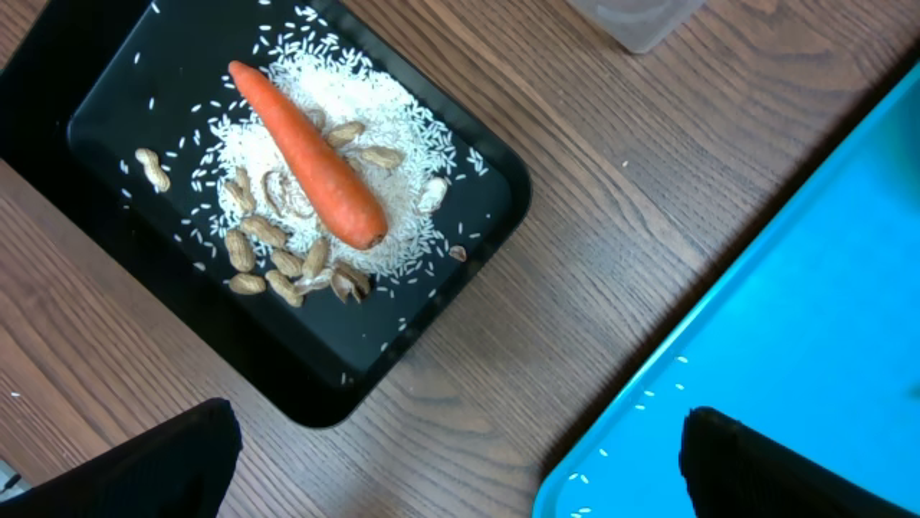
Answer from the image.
If an object at the centre and the black tray @ 78,120 were listed from right to left, would the black tray @ 78,120 be listed before or after the centre object?
Options: after | before

after

In the picture, is moving to the black tray @ 78,120 from the centre a move towards or away from the right edge?
Options: towards | away from

away from

Fill the blank with right or left so the sentence is incorrect for the camera view: 'The gripper is not to the ___ of the carrot.'
Options: left | right

right

